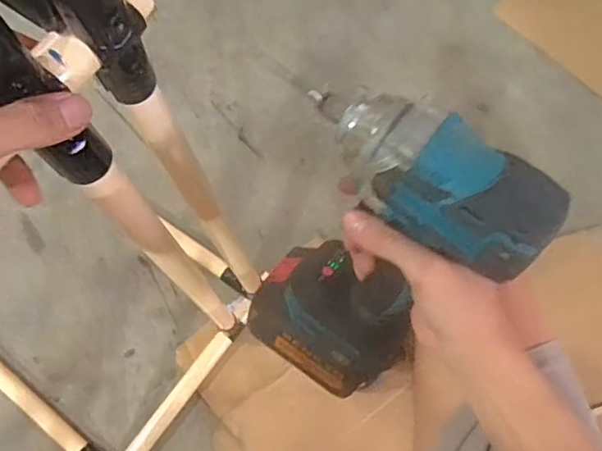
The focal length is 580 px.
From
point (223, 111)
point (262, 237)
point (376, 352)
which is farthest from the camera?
point (223, 111)

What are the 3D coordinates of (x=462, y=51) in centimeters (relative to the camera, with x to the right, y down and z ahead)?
(30.0, -32.5, 108.0)

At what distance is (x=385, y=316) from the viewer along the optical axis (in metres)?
0.417

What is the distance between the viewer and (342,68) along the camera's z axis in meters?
1.093

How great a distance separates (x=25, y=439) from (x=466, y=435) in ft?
2.423

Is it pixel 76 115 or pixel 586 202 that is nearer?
pixel 76 115

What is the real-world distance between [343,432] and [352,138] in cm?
62.5

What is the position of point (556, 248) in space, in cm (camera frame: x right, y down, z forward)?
(40.7, 3.6, 92.5)

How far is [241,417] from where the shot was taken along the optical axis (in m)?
0.851

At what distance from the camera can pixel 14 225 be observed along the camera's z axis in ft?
3.253

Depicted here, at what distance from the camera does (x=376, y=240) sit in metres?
0.352

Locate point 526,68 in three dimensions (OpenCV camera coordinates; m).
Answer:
(0.404, -0.281, 1.037)

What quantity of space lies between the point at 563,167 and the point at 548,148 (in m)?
0.043

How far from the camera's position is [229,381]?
2.937 feet

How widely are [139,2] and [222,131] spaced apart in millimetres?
720

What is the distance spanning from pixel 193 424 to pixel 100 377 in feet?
0.560

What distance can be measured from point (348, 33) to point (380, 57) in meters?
0.083

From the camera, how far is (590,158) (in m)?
0.995

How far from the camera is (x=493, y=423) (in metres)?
0.366

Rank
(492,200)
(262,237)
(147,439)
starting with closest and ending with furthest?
(492,200), (147,439), (262,237)

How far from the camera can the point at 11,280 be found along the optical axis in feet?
3.176

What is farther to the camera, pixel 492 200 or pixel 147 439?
pixel 147 439

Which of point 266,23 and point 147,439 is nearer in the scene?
point 147,439
